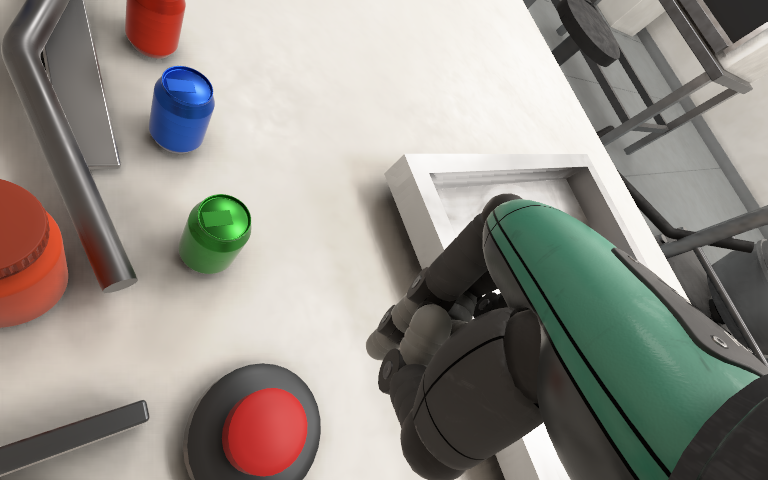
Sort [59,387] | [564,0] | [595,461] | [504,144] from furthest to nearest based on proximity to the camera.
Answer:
[564,0] → [504,144] → [59,387] → [595,461]

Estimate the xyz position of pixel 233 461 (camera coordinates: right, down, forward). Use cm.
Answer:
(-11.8, 17.4, 31.5)

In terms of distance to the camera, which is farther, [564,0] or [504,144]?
[564,0]

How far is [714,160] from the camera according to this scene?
16.820 ft

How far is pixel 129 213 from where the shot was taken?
1.272 feet

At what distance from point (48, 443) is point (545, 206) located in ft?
1.068

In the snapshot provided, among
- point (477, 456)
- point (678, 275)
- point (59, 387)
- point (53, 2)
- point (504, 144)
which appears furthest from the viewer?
point (678, 275)

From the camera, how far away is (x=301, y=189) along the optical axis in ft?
1.667

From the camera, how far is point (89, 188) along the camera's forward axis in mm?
334

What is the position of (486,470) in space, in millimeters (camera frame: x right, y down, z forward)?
(125, 280, 488)

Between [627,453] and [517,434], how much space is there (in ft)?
0.117

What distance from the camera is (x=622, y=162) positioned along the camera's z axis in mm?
3356

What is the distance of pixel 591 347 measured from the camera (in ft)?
0.254

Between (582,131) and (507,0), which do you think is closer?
(582,131)

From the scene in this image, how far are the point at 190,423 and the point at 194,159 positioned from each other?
272 mm

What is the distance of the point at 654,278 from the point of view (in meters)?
0.096

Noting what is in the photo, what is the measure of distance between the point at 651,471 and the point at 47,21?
1.740ft

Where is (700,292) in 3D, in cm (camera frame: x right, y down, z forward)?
(216.3, 35.9, 274.3)

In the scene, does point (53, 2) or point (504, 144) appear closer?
point (53, 2)

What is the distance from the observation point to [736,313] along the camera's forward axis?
2.350m

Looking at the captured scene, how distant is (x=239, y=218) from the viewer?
0.358 m

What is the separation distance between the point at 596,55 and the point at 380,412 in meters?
2.270

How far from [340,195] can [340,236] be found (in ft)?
0.202
